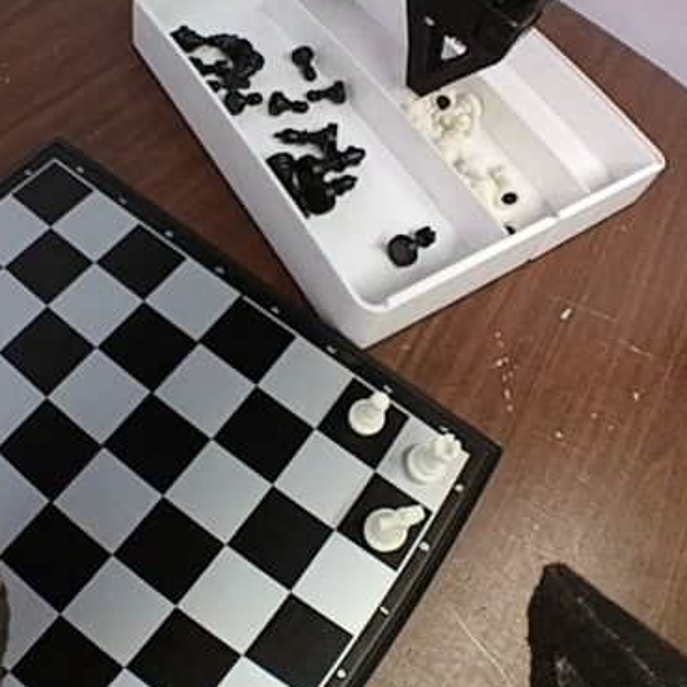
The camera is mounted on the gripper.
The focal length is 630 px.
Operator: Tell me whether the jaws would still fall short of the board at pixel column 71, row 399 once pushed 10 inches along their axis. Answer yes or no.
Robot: no
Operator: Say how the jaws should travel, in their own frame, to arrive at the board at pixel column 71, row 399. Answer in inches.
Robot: 3.3 inches to the left / 2.5 inches down / 5.8 inches forward
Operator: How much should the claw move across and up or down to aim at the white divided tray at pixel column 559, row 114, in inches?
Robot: 8.5 inches to the right / 1.1 inches up
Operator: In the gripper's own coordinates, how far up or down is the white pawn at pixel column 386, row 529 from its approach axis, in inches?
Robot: 3.6 inches down
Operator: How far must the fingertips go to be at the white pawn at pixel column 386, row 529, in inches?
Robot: 5.7 inches
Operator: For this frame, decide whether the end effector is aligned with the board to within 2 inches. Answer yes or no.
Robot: no
